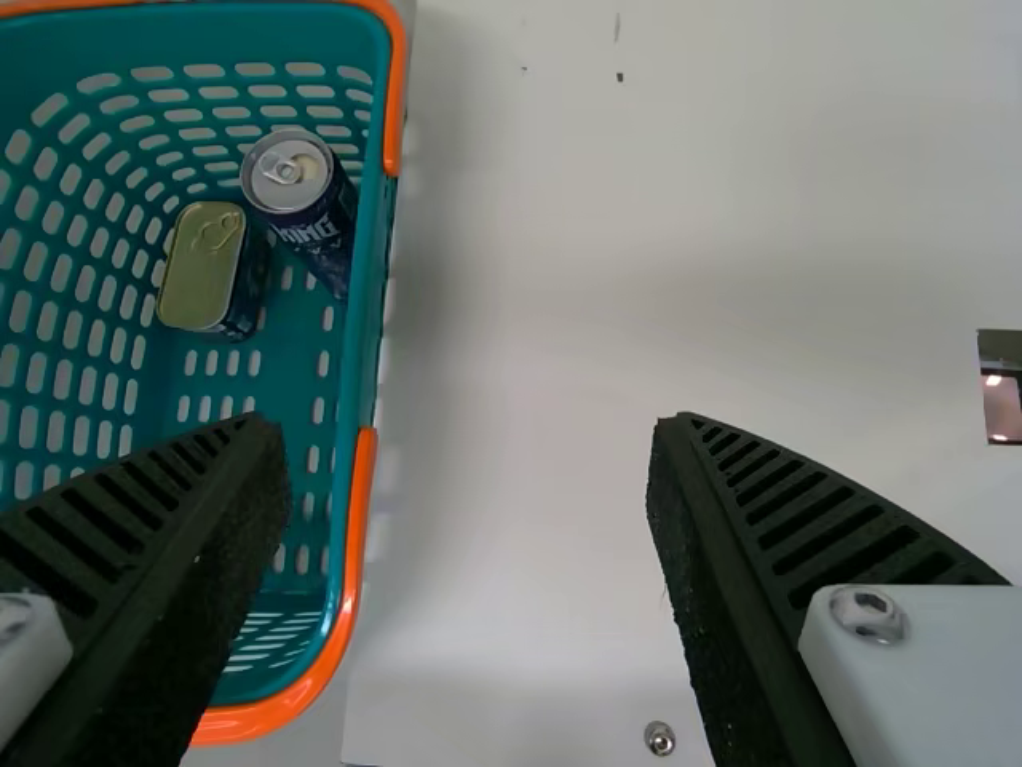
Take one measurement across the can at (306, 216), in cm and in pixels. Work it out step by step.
Actual size: about 5.3 cm
Edge pixels: (280, 238), (350, 182)
Size in the image = sqrt((350 - 280)^2 + (238 - 182)^2) = 90 px
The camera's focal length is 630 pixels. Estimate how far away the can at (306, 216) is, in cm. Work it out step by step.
Distance from the camera = focal length * actual size / size in the image = 630 * 5.3 / 90 = 37.1 cm
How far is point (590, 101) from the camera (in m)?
0.369
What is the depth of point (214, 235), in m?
0.463
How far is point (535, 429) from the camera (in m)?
0.327
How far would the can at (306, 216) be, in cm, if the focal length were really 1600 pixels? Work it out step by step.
Distance from the camera = focal length * actual size / size in the image = 1600 * 5.3 / 90 = 94.2 cm
